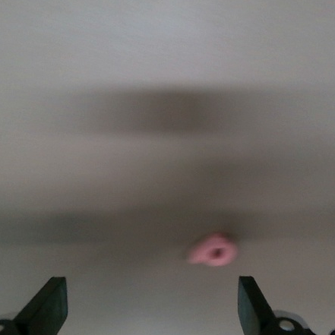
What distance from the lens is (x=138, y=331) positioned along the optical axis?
27.4 centimetres

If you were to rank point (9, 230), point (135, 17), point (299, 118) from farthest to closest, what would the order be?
1. point (9, 230)
2. point (299, 118)
3. point (135, 17)

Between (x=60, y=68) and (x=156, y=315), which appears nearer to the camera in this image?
(x=60, y=68)

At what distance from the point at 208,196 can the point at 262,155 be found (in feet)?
0.167

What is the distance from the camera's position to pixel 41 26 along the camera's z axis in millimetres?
190

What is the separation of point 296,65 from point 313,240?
0.142m

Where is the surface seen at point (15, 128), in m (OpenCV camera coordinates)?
(-0.109, -0.028, 0.212)

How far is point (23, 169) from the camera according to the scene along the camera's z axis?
0.726ft

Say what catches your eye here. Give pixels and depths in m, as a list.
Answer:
- salmon looped letter (213, 250): 0.241 m

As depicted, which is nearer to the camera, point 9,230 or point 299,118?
point 299,118

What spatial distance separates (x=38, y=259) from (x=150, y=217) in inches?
4.06

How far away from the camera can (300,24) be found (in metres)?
0.189

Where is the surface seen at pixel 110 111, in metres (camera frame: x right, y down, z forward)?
(-0.040, -0.039, 0.208)

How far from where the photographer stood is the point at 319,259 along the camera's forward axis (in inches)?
9.73

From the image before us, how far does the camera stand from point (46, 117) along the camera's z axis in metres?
0.209

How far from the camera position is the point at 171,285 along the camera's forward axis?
257mm

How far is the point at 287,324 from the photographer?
0.102 m

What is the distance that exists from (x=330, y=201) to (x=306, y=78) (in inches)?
3.89
